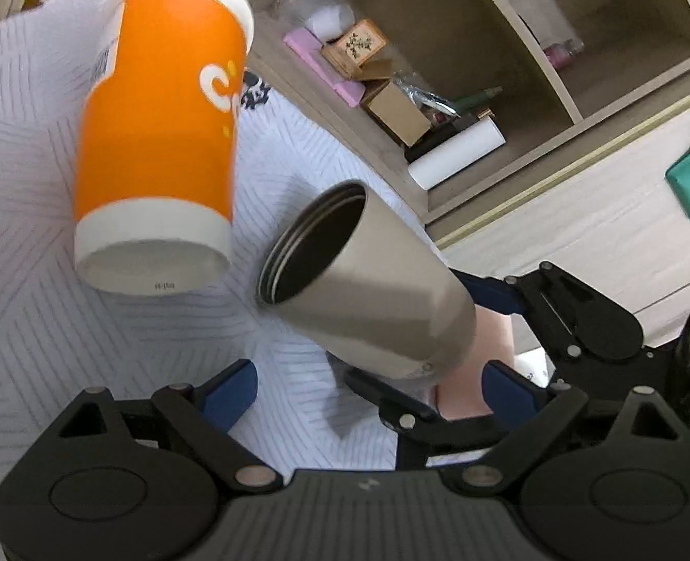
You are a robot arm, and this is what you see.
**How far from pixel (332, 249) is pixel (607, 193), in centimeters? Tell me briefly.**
They're about 50.3 cm apart.

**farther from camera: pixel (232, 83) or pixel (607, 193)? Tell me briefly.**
Farther: pixel (607, 193)

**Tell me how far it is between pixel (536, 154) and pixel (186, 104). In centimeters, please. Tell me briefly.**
approx 56.4 cm

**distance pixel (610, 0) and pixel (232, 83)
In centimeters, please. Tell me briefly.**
Straight line: 83.9 cm.

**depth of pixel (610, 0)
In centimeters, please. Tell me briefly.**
Its depth is about 48.3 cm.

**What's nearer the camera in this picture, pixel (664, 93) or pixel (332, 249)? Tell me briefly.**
Pixel (332, 249) sits closer.

